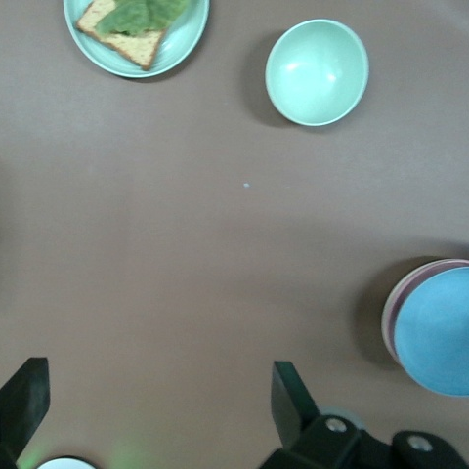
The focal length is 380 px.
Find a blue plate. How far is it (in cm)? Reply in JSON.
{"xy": [450, 331], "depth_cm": 58.1}
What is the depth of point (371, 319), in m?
0.623
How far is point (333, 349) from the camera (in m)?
0.634
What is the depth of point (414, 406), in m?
0.652
